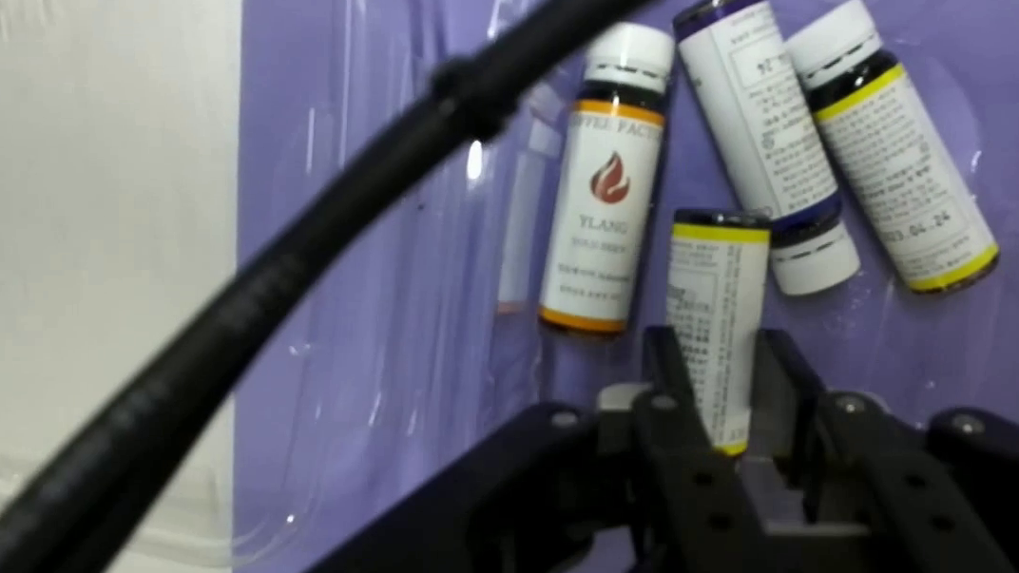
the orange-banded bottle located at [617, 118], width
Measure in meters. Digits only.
0.023
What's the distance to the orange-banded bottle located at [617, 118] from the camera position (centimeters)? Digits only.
16.7
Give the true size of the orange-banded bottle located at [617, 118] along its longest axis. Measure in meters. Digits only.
0.077
